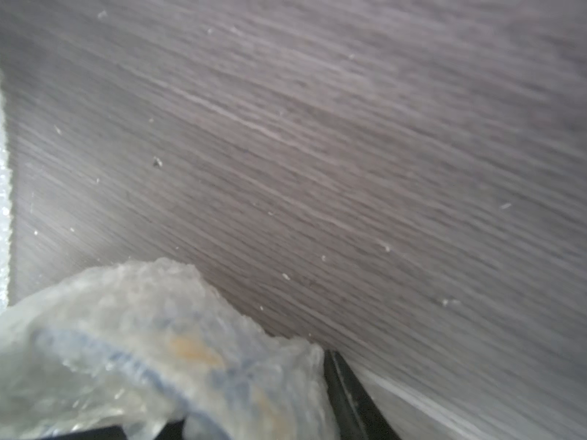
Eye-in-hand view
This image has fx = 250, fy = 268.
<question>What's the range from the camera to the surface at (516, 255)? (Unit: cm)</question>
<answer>6.9</answer>
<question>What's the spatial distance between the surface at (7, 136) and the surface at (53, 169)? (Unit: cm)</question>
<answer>3.4</answer>
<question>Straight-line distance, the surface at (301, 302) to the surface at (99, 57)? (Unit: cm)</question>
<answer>11.5</answer>
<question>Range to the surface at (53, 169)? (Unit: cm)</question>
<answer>11.3</answer>
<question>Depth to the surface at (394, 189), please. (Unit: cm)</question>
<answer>7.3</answer>
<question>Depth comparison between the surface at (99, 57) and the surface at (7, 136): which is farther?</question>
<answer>surface at (7, 136)</answer>
